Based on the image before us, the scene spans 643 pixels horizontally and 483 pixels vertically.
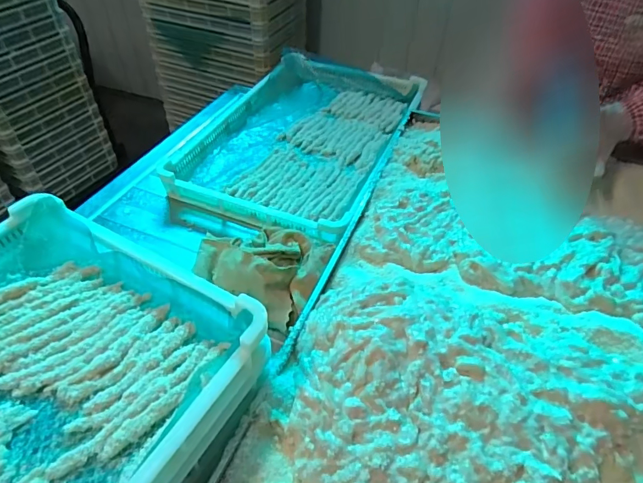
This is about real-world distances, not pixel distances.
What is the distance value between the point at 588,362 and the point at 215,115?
3.054 ft

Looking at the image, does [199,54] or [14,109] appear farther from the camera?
[199,54]

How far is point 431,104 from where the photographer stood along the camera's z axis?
211.2 centimetres

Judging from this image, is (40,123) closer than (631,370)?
No

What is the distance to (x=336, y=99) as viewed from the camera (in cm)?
112.6

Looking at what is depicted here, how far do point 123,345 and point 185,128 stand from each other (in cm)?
70.6

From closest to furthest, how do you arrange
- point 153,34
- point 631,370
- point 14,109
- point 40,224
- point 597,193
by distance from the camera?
point 631,370, point 40,224, point 597,193, point 14,109, point 153,34

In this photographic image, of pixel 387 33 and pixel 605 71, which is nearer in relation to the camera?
pixel 605 71

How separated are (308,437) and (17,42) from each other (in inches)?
62.08

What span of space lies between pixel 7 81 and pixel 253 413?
1.576m

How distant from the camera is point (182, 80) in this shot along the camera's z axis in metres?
2.080

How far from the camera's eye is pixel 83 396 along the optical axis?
44.2 centimetres

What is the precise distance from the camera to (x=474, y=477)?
437mm

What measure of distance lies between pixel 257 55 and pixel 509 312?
1505 mm

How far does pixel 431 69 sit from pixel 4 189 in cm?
183.5

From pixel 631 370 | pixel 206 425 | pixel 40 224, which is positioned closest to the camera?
pixel 206 425

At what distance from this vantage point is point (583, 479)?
1.444 ft

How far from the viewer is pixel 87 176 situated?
190.6 centimetres

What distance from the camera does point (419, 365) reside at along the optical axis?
503 millimetres

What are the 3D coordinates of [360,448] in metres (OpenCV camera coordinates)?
(0.041, 0.217, 0.462)

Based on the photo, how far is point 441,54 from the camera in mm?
1985

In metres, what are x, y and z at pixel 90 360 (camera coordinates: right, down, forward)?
(-0.246, 0.127, 0.469)

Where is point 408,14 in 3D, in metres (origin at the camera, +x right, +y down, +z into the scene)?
(0.383, -1.002, 1.946)
